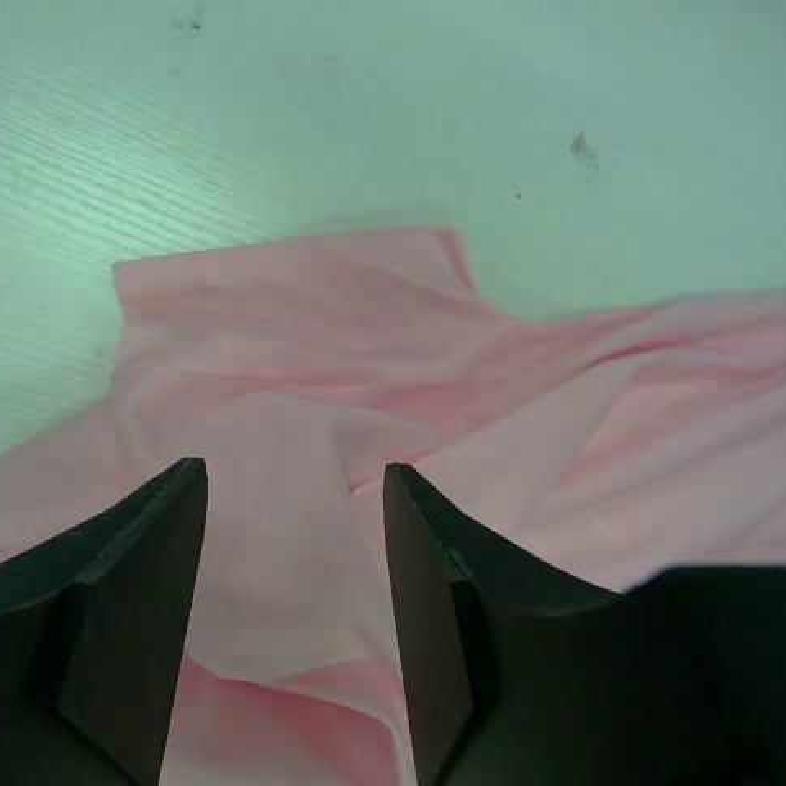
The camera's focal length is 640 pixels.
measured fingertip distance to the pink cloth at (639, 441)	23 centimetres
